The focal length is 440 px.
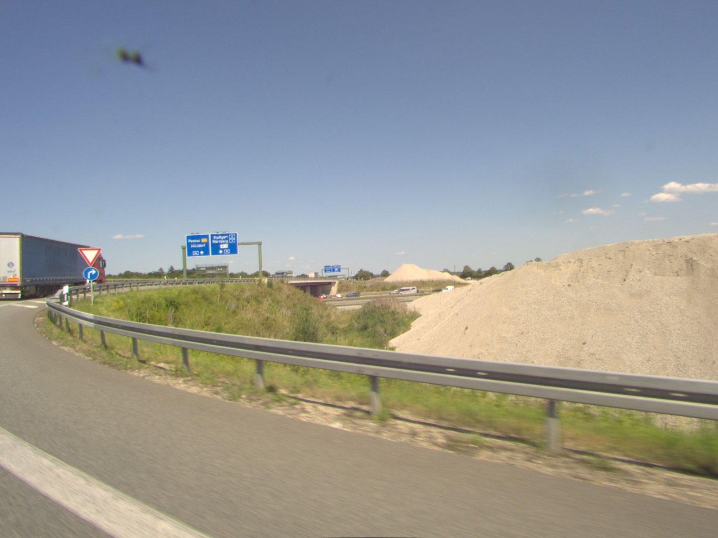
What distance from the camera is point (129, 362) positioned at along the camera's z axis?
8.24m

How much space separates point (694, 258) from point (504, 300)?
1170 cm

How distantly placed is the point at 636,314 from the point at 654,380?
16.0 feet

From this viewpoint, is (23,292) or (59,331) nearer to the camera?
(59,331)

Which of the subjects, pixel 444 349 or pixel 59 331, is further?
pixel 444 349

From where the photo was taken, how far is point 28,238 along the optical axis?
93.1 feet

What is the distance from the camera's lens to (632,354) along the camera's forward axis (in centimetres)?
2239

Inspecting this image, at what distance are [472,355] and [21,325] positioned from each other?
23676 mm

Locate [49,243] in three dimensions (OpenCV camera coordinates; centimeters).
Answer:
(-2185, -173, 3169)

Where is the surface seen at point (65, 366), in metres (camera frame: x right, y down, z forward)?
(-5.12, 1.65, 7.80)

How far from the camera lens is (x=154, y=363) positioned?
27.3 ft

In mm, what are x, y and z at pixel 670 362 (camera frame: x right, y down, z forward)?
(15260, 4406, 21133)

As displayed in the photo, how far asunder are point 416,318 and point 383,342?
7.54m

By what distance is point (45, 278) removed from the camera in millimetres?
30778

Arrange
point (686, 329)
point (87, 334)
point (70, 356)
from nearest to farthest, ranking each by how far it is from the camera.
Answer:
point (70, 356)
point (87, 334)
point (686, 329)

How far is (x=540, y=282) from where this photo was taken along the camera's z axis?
31.5 m

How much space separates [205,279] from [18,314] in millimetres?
45425

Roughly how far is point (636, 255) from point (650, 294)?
166 inches

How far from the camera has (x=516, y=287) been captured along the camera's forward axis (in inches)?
1289

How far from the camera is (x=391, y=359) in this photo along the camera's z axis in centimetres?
3774

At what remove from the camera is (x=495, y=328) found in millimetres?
29894

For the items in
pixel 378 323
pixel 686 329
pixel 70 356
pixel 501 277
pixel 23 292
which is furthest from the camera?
pixel 378 323
